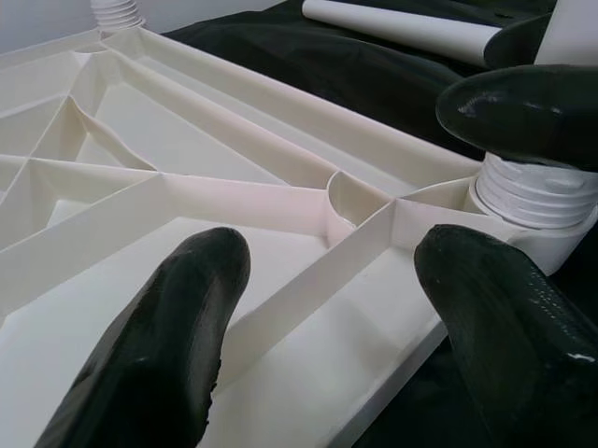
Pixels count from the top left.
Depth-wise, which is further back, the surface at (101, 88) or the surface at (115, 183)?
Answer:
The surface at (101, 88).
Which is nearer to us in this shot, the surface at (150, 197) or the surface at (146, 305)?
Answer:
The surface at (146, 305).
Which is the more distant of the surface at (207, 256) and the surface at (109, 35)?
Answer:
The surface at (109, 35).
